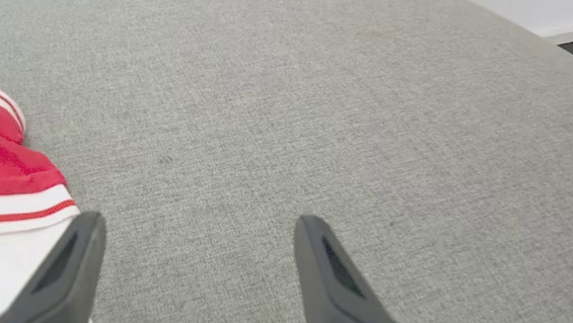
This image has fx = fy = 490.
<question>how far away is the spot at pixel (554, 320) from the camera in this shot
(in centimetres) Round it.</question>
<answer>18 cm</answer>
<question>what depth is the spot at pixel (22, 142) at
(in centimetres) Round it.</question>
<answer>21 cm</answer>
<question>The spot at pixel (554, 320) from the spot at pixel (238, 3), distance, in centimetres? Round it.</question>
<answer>26 cm</answer>
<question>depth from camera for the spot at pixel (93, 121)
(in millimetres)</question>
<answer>222 mm</answer>
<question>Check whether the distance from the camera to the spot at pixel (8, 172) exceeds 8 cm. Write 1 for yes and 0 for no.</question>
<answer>1</answer>
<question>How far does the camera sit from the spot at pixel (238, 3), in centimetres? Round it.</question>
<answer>34 cm</answer>
